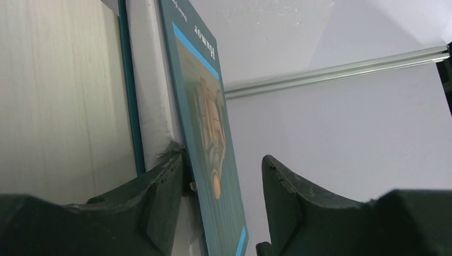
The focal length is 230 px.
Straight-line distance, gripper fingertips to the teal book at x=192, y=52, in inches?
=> ~3.9 inches.
